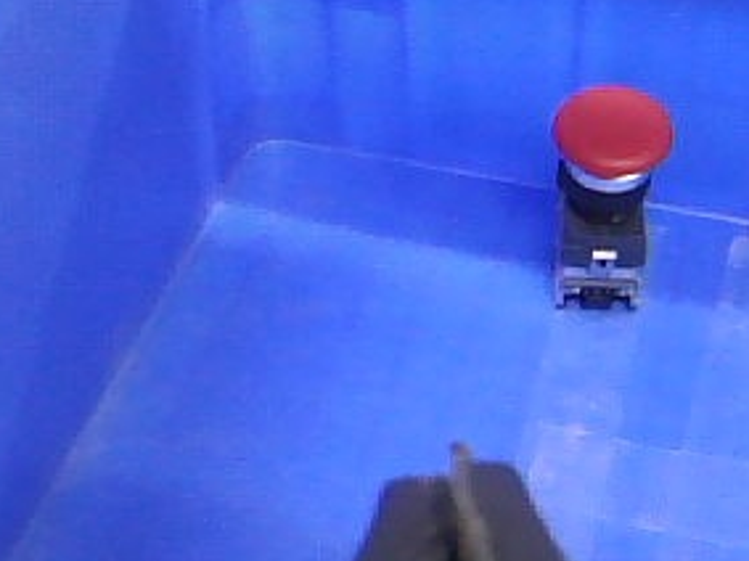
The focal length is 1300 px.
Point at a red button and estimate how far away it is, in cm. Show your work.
Pixel: (612, 130)
Endpoints: (554, 133), (673, 133)
Apparent size = 673 - 554 = 119 px
True size: about 3.8 cm
Depth = focal length * true size / apparent size = 1300 * 3.8 / 119 = 41.5 cm
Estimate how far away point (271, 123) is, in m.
0.52
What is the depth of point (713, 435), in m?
0.43
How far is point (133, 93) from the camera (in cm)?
42.4
